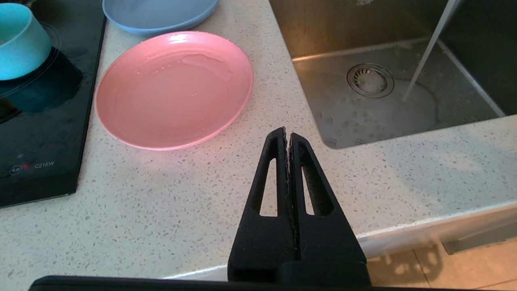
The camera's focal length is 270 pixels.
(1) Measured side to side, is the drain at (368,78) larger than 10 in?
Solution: Nope
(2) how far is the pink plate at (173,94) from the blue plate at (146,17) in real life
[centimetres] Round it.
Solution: 20 cm
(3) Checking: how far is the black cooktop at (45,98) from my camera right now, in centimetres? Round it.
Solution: 36 cm
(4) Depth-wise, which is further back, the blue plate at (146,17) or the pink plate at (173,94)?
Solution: The blue plate
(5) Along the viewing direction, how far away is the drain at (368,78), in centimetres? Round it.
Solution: 67 cm
